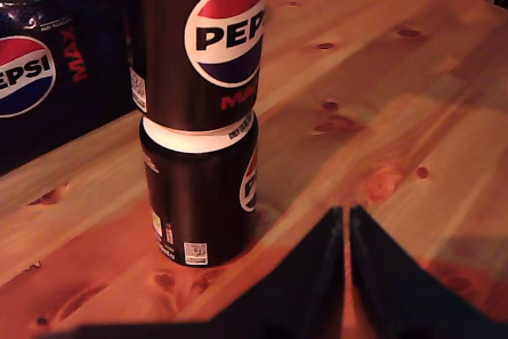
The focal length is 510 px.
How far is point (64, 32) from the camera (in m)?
0.366
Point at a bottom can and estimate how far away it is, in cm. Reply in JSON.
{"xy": [200, 172], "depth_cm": 27.6}
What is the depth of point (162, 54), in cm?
23.0
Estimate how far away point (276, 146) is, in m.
0.429
